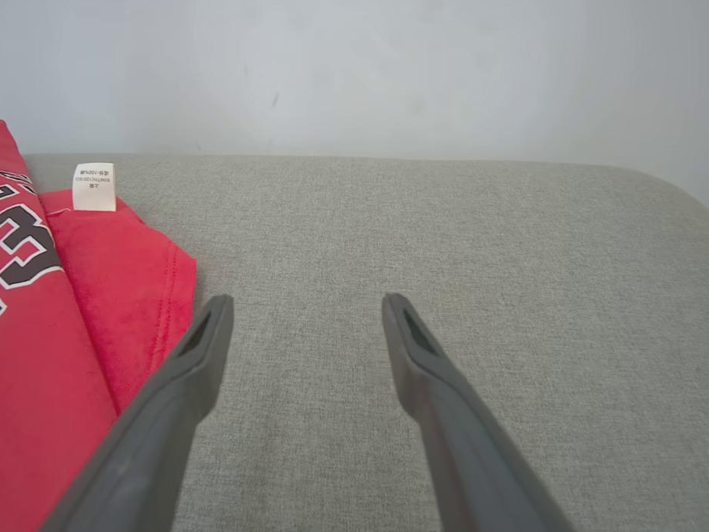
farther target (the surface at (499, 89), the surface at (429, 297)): the surface at (499, 89)
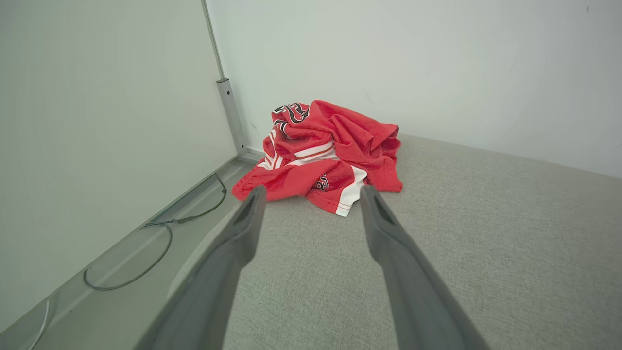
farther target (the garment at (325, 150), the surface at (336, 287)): the garment at (325, 150)
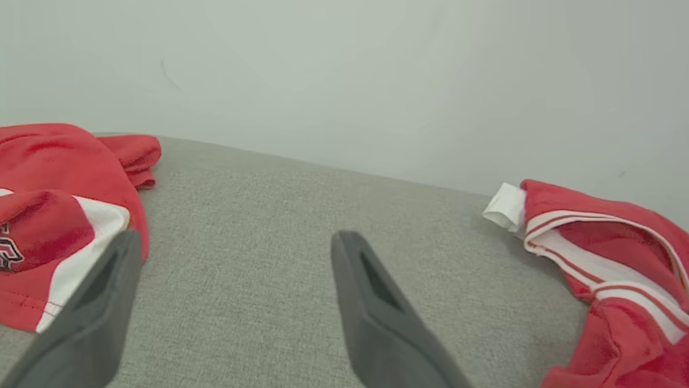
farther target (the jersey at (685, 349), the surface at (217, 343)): the jersey at (685, 349)
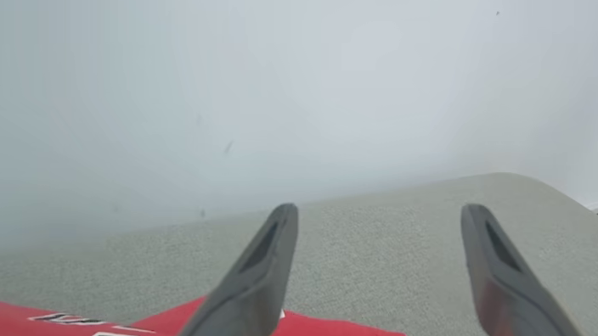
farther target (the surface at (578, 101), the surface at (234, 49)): the surface at (578, 101)
